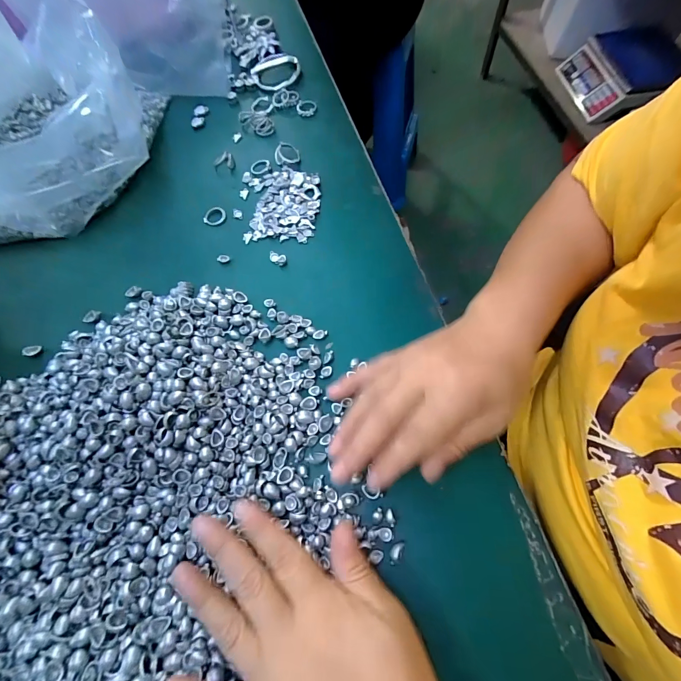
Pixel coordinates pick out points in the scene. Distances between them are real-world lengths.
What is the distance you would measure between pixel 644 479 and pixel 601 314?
9.4cm

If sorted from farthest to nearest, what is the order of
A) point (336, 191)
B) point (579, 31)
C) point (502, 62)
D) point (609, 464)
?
1. point (502, 62)
2. point (579, 31)
3. point (336, 191)
4. point (609, 464)

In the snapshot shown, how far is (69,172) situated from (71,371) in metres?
0.199

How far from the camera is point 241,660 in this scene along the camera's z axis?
0.176 meters

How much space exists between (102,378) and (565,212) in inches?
14.87

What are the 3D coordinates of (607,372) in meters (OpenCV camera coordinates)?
(0.154, 0.019, 0.200)

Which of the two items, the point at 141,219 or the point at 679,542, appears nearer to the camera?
the point at 679,542

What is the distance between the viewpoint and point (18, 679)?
19.7cm

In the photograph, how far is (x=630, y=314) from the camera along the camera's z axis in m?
0.196

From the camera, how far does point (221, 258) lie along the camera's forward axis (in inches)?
12.74

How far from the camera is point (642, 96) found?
0.918 metres

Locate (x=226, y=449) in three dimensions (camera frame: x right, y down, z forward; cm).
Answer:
(-8.2, 7.8, 24.9)

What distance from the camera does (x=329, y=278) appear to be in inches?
12.48

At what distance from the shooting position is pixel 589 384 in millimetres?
208

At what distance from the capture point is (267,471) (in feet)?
0.800

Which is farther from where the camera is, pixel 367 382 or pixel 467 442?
pixel 367 382

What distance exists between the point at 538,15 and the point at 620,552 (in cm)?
156.9

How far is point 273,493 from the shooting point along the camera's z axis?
0.237 metres

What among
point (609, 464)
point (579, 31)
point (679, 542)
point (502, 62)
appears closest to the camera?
point (679, 542)

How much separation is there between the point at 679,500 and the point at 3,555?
1.263 ft

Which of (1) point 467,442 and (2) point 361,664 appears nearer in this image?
(2) point 361,664

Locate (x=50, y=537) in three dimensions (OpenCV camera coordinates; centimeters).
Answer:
(-19.1, 13.0, 22.8)

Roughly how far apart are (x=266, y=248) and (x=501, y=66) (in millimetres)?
1476
